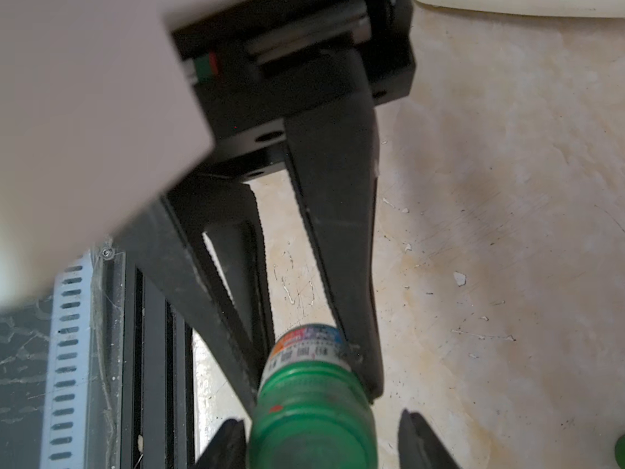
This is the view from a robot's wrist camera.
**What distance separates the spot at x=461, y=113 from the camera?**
I'd say 40.2 centimeters.

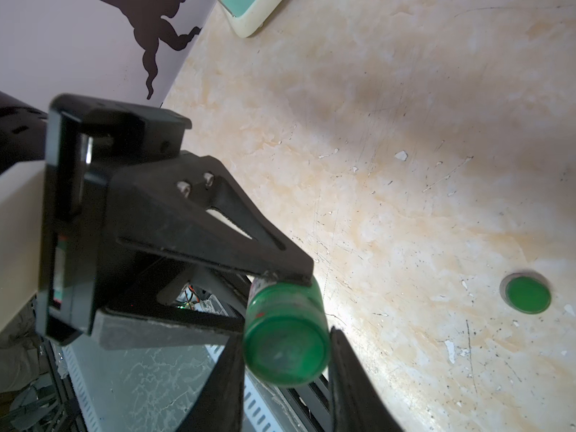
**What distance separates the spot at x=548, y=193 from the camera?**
I'd say 23.8 centimeters.

